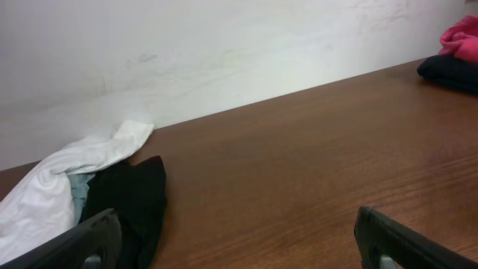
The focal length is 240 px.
(1) Lateral offset, tool tip to the pale blue garment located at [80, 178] in mm?
Solution: 256 left
(2) How far must the jaws travel forward to reach the level of the white cloth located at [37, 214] in mm? Digits only.
Solution: 180
(3) Is the white cloth further left than the gripper is?
Solution: yes
(4) How far ahead along the tool axis is the pale blue garment from the TCP in mm? Digits only.
Solution: 245
